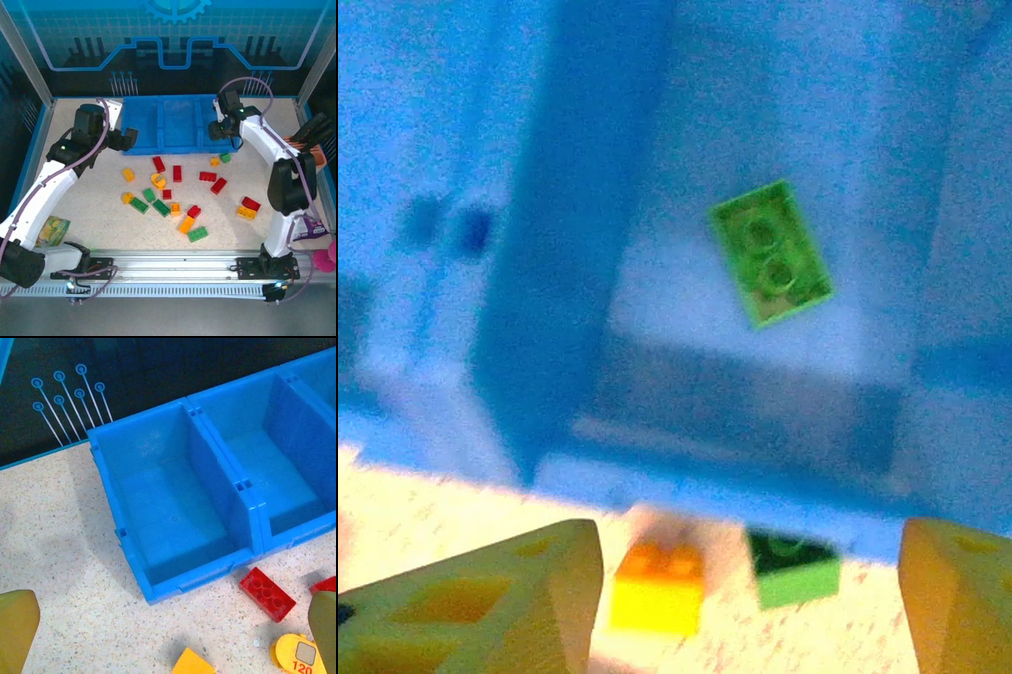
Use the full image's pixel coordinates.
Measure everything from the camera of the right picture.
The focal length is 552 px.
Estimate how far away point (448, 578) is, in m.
0.07
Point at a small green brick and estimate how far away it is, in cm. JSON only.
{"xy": [792, 569], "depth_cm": 19.2}
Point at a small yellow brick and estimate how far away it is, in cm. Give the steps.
Location: (658, 587)
Endpoints: (614, 581), (703, 592)
Apparent size = √((703 − 614)² + (592 − 581)²) = 90 px
Actual size ≈ 3.1 cm
Depth = focal length × actual size ÷ apparent size = 552 × 3.1 ÷ 90 = 19.0 cm
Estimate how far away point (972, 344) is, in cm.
18.6
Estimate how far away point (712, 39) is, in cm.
23.1
